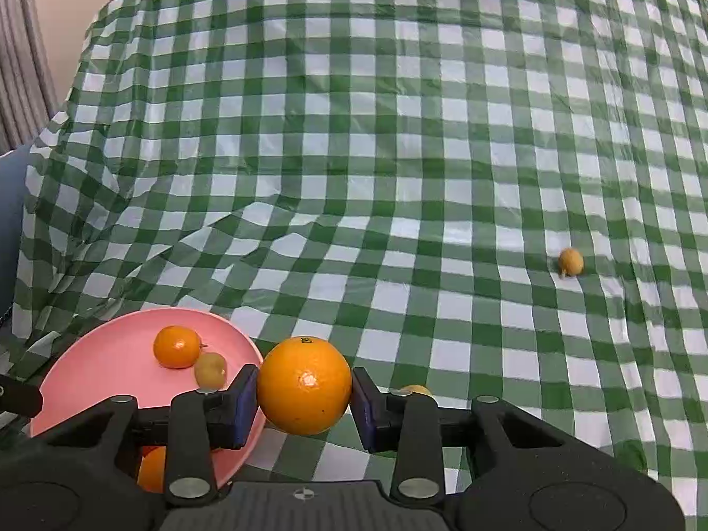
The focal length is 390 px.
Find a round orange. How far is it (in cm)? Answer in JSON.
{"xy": [304, 386], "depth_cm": 12.3}
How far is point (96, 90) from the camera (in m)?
0.483
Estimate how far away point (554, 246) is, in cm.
37.4
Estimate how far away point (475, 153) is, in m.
0.432
